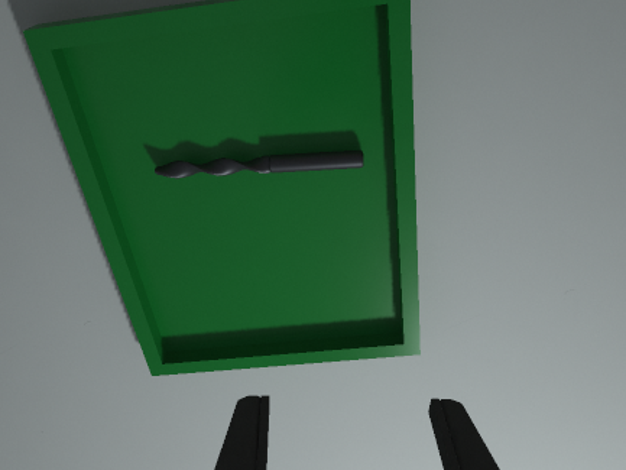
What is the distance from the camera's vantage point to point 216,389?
0.906 feet

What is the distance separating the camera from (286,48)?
186 millimetres

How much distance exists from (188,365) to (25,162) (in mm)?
111

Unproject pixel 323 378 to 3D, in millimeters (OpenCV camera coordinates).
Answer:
(5, 70, 271)

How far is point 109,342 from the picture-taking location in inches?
10.23

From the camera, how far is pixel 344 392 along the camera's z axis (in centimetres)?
27.6

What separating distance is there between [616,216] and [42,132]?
0.226 meters

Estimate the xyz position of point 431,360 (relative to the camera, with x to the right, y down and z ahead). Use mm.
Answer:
(56, 60, 265)

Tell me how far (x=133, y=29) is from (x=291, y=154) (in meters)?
0.067

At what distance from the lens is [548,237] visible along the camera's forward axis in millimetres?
229

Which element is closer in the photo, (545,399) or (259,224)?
(259,224)

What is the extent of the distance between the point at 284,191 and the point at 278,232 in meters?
0.019

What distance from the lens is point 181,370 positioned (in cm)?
25.4

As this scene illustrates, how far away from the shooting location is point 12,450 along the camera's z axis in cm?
30.2

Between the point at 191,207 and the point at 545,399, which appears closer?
the point at 191,207

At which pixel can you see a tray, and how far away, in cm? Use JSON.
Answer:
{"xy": [247, 229], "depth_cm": 22.3}

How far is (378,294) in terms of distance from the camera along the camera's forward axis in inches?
9.46
